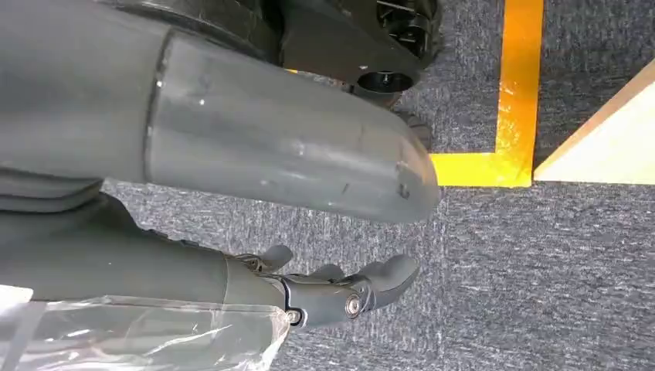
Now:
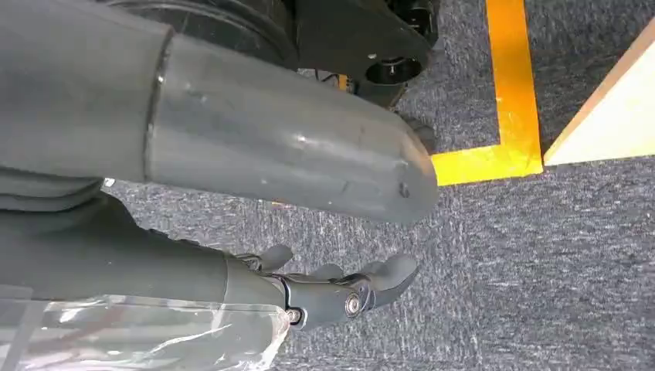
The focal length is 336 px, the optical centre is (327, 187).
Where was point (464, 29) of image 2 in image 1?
[478, 29]
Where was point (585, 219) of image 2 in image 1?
[562, 237]
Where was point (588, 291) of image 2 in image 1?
[552, 305]
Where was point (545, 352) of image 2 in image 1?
[502, 355]
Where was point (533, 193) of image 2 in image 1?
[518, 206]
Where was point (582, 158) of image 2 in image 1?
[571, 179]
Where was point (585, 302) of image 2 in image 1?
[547, 315]
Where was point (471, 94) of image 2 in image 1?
[474, 98]
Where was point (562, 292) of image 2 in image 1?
[528, 303]
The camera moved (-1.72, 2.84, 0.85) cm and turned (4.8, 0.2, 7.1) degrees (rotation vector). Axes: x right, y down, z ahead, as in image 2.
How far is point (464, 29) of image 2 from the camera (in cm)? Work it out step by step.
In image 1: (478, 29)
Lens distortion: small
Corrected for the turn = (478, 29) rotated by (-4.8, -0.2, -7.1) degrees = (453, 46)
Parallax in y = 46 - 29 = 17 px
Pixels from centre = 46 - 187 = -141 px
Depth = (focal length * move down - pixels from centre * move ahead) / parallax = (336 * 2.84 - (-141) * 0.85) / 17 = (954.24 - (-119.85)) / 17 = 1074.09 / 17 = 63.2 cm
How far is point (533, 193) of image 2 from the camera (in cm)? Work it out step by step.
In image 1: (518, 206)
Lens distortion: small
Corrected for the turn = (518, 206) rotated by (-4.8, -0.2, -7.1) degrees = (520, 210)
Parallax in y = 210 - 193 = 17 px
Pixels from centre = 210 - 187 = 23 px
Depth = (focal length * move down - pixels from centre * move ahead) / parallax = (336 * 2.84 - 23 * 0.85) / 17 = (954.24 - 19.55) / 17 = 934.69 / 17 = 55.0 cm
